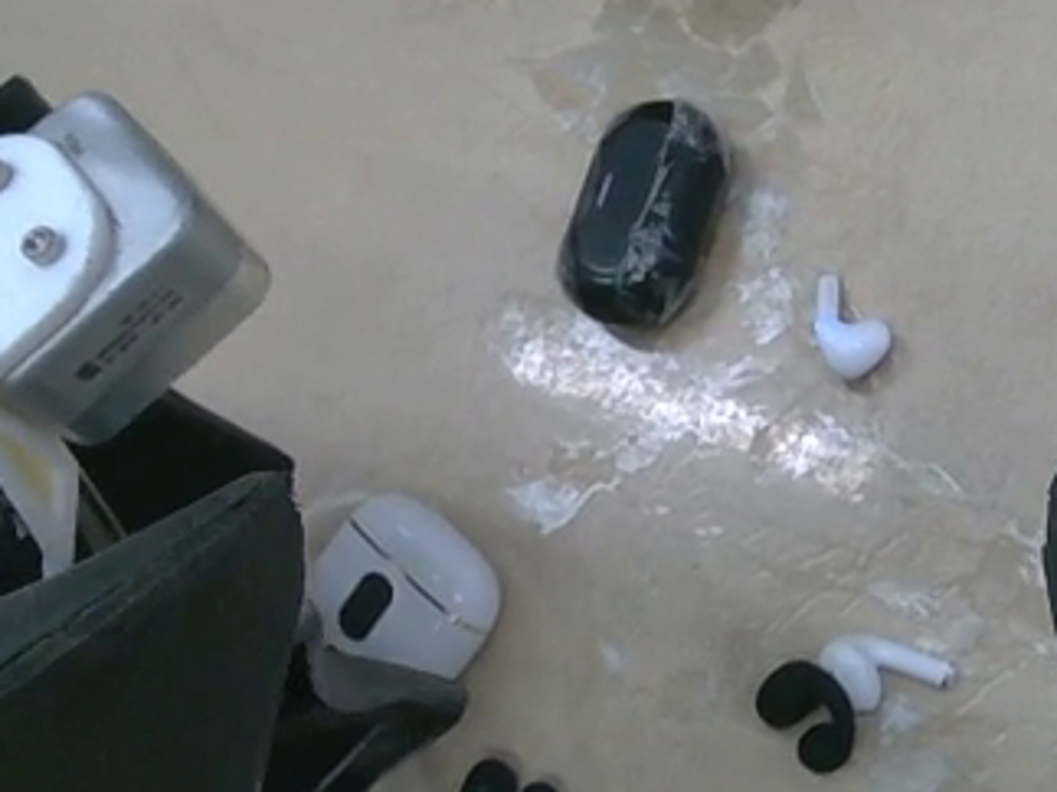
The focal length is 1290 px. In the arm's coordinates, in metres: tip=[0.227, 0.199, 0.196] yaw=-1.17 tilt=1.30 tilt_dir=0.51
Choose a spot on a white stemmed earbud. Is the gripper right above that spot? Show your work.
White stemmed earbud: pixel (855, 342)
Going straight down, the gripper lands at: (952, 702)
Gap right in the image: about -0.015 m
Gap up in the image: about 0.089 m
Image right, in the arm's axes = (cos(yaw), sin(yaw)) = (cos(-1.17), sin(-1.17)) = (0.390, -0.921)
Image up, in the arm's axes = (-sin(yaw), cos(yaw)) = (0.921, 0.390)
Move = gap right * image right + gap up * image up = -0.015 * (0.390, -0.921) + 0.089 * (0.921, 0.390) = (0.076, 0.049) m
Goal = tip + move = (0.227, 0.199) + (0.076, 0.049) = (0.303, 0.248) m
Distance to move = sqrt(0.076^2 + 0.049^2) = 0.090 m
Lined up (within 0.02 m)? 0.090 >= 0.02, so no
